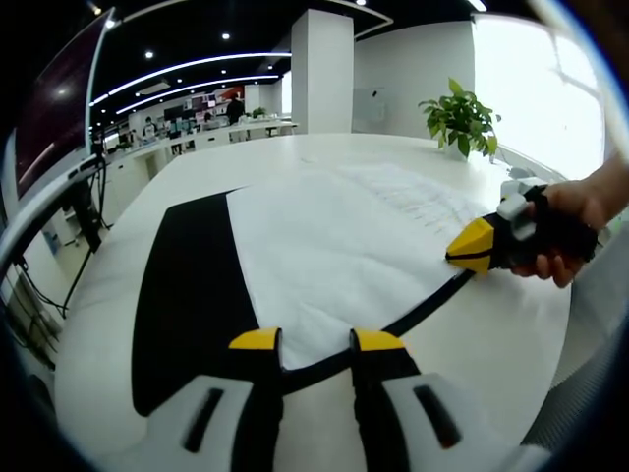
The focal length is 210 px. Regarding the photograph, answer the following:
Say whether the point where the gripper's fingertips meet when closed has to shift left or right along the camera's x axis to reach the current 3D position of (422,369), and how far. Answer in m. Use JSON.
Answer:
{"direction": "right", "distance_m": 0.062}

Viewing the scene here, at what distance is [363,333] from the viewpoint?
0.339ft

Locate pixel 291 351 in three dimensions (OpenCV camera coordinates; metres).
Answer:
(-0.015, 0.070, 0.112)

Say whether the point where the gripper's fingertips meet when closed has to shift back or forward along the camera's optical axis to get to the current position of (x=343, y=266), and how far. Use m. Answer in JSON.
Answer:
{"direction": "forward", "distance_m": 0.057}

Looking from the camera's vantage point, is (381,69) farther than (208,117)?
No

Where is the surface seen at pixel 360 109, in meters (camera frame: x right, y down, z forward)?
(0.758, -2.198, 3.063)

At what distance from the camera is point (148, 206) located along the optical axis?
12.01 inches

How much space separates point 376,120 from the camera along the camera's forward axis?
2874mm

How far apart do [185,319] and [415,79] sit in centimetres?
329.2

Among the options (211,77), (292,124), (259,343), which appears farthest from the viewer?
(211,77)

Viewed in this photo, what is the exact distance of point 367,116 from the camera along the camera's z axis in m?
3.007

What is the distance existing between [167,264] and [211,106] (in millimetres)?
5122

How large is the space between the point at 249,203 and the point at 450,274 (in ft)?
0.870

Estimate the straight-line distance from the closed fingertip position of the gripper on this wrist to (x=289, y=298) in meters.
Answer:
0.041

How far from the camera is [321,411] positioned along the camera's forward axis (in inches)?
3.22

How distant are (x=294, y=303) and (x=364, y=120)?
3.690m

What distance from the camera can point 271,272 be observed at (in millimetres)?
169

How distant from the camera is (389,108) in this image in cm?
258.0

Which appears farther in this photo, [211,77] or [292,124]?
[211,77]

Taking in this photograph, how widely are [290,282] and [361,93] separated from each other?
378.6 centimetres

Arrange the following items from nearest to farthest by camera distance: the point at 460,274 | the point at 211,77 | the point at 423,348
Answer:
the point at 423,348
the point at 460,274
the point at 211,77

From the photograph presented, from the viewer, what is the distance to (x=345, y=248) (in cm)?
19.3

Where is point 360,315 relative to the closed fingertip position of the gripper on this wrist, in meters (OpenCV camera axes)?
(0.026, -0.004, 0.017)

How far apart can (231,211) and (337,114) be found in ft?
9.585

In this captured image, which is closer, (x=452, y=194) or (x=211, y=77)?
(x=452, y=194)

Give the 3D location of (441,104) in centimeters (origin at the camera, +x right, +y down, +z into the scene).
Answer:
(55.4, -58.1, 65.2)

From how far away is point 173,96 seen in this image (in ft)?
13.653
